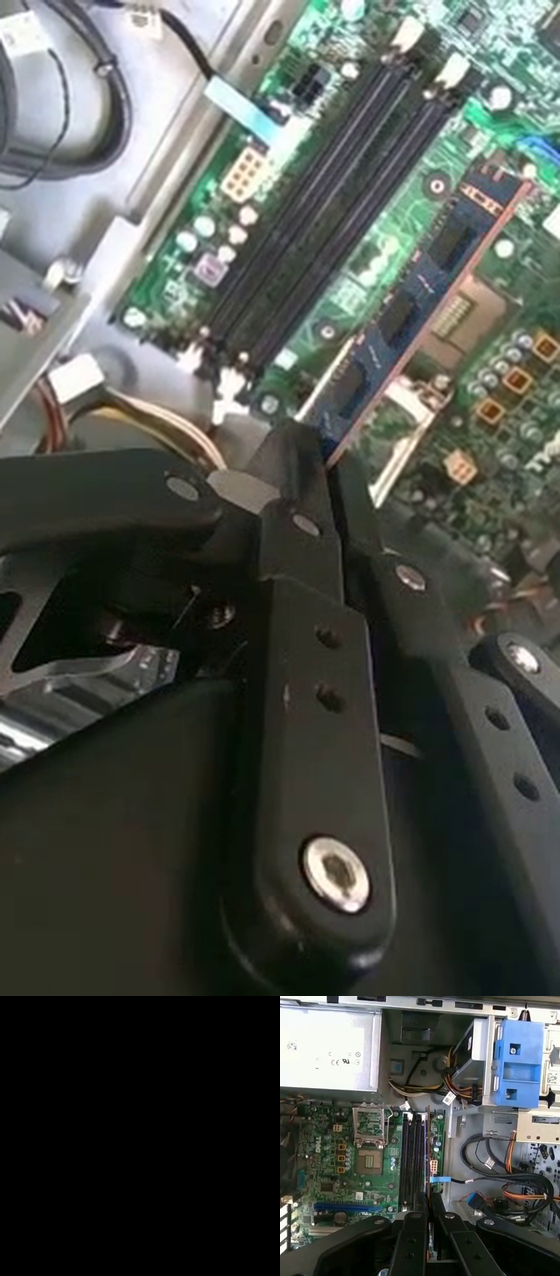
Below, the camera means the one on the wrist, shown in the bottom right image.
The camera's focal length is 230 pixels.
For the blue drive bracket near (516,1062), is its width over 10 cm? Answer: No.
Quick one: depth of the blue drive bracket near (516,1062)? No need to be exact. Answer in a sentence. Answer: I'd estimate 22 cm.
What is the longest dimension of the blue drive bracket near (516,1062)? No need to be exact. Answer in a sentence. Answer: It's about 8 cm long.
